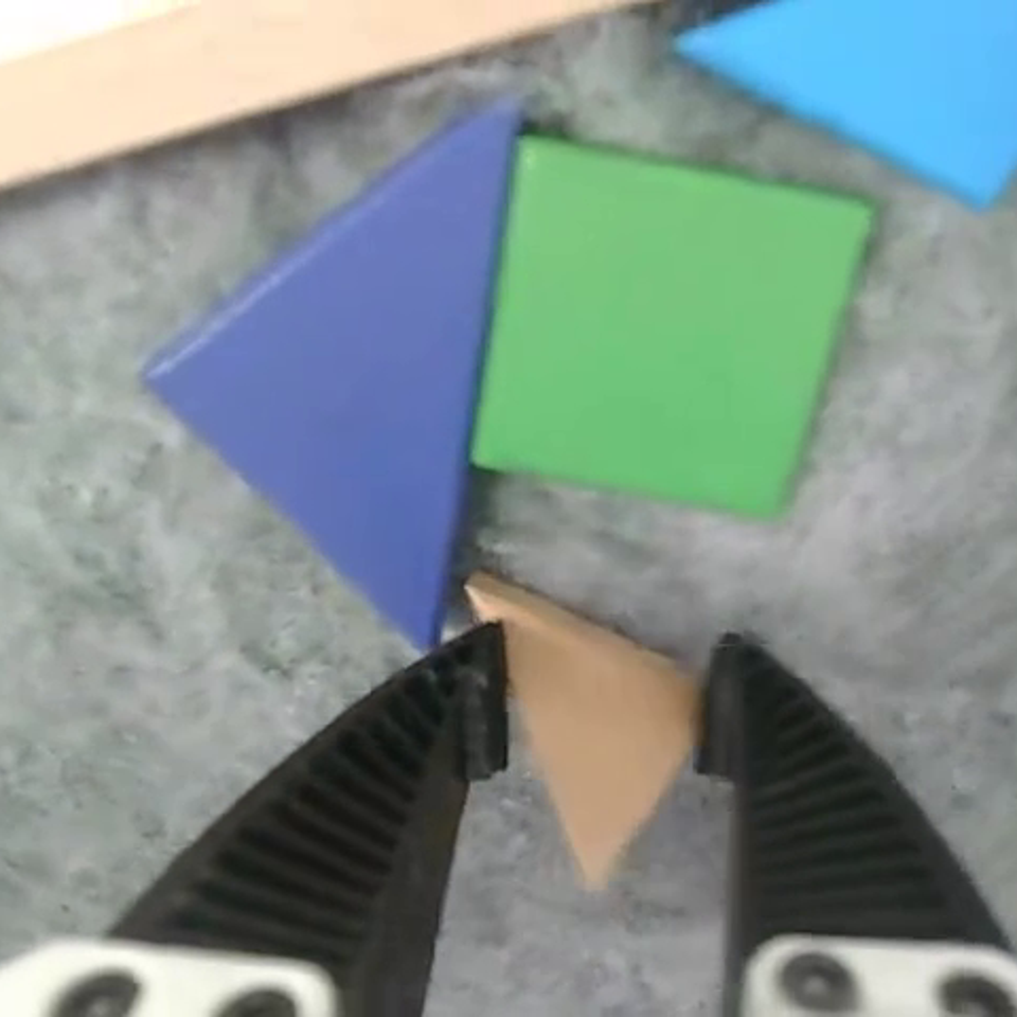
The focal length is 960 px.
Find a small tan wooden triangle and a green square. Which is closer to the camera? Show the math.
Small tan wooden triangle: pixel (604, 704), depth ≈ 11.8 cm
Green square: pixel (670, 301), depth ≈ 9.7 cm
Comparison: 9.7 < 11.8
Answer: green square
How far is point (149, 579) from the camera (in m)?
0.120
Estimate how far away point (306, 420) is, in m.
0.102
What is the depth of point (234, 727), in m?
0.129
